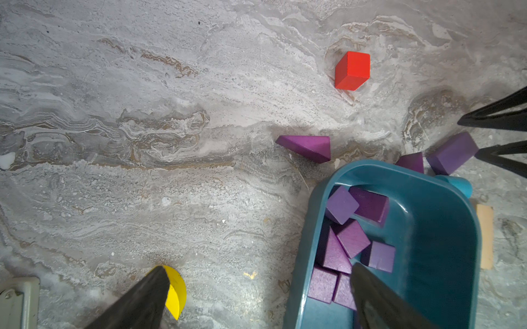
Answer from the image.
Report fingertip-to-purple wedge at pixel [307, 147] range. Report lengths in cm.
Approximately 14.1 centimetres

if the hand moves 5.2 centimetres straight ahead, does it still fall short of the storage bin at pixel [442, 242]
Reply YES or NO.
YES

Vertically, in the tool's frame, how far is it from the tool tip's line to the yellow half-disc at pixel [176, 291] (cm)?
9.9 centimetres down

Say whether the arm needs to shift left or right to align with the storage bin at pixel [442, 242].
Right

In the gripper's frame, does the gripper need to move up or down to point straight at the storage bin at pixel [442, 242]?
Down

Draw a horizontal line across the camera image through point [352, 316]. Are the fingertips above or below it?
Above

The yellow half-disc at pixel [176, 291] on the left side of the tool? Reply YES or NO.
YES

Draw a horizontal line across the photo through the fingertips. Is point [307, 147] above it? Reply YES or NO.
YES

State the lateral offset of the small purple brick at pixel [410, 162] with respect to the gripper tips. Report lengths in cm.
18.3 centimetres right

